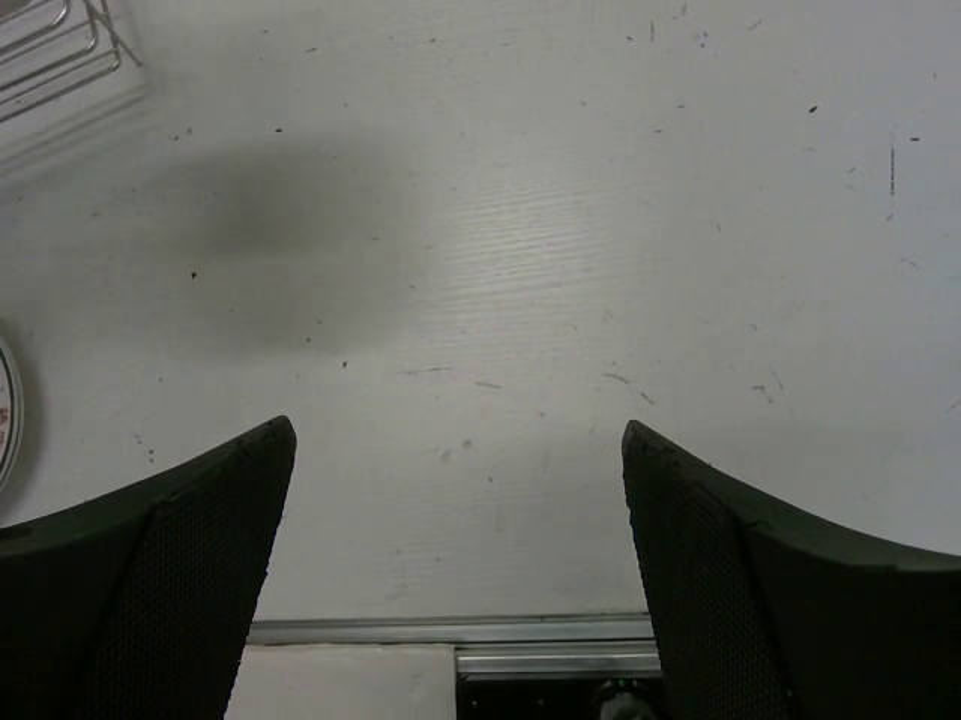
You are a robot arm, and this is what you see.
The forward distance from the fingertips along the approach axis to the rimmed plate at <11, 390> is 16.1 centimeters.
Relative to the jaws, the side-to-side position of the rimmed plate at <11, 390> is 32.4 centimeters to the left.
